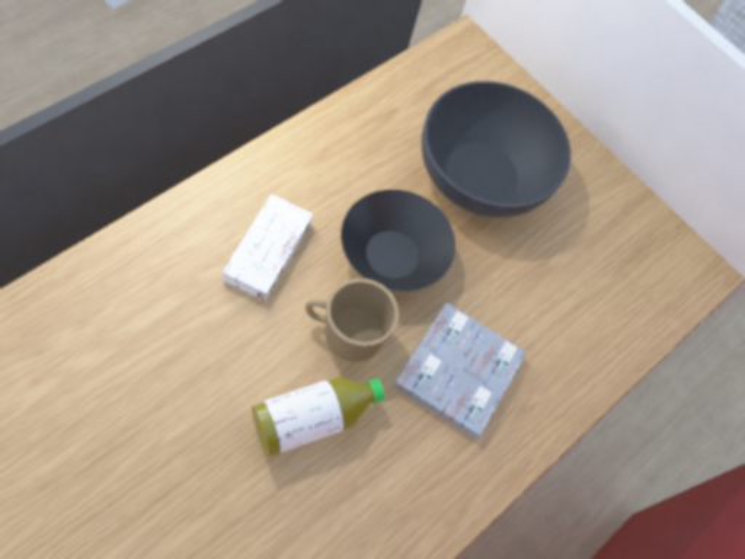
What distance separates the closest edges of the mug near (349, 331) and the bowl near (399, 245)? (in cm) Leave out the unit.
1
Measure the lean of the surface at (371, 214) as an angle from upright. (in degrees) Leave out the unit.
43
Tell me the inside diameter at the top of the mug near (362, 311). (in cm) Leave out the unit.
9
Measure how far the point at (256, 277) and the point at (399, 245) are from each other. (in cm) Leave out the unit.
22
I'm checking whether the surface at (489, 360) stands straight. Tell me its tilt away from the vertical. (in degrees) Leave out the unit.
90
